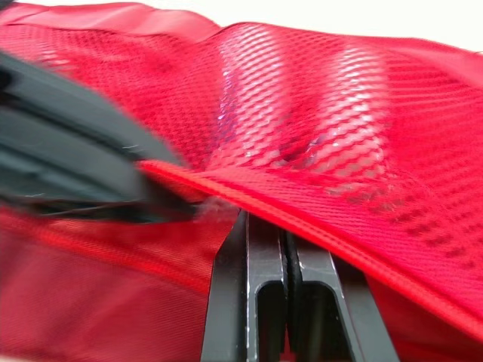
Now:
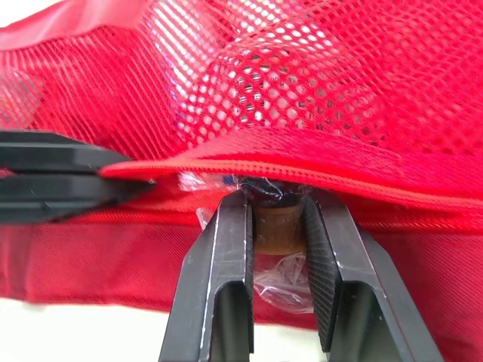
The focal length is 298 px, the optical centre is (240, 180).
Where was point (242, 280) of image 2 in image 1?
on the gripper
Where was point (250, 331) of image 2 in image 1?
on the gripper
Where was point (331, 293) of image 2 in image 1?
on the gripper
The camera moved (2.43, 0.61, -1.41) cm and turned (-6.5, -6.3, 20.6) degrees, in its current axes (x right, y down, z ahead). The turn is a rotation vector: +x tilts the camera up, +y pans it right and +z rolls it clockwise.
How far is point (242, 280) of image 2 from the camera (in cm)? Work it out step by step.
In image 1: it moves with the camera, so can't triangulate
Depth by eye ≈ 5.9 cm
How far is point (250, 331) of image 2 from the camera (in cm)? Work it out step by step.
In image 1: it moves with the camera, so can't triangulate
Depth by eye ≈ 6.4 cm
